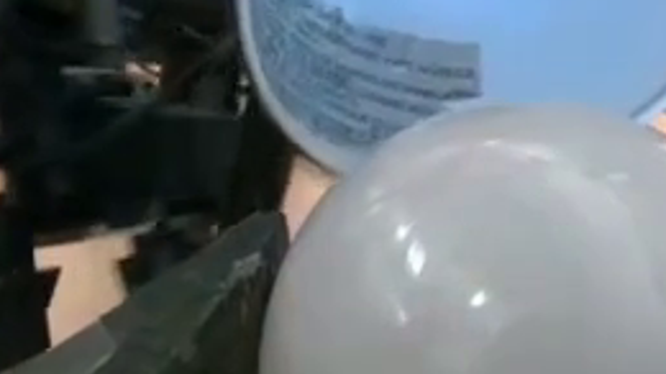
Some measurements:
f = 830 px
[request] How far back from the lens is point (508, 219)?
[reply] 3.2 inches
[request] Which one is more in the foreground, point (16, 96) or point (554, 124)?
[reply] point (554, 124)
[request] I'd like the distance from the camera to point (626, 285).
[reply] 3.0 inches
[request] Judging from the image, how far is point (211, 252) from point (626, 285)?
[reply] 1.7 inches
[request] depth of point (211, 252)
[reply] 3.7 inches
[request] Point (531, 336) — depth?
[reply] 3.0 inches
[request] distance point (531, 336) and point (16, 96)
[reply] 9.7 inches
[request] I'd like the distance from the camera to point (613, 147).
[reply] 3.4 inches
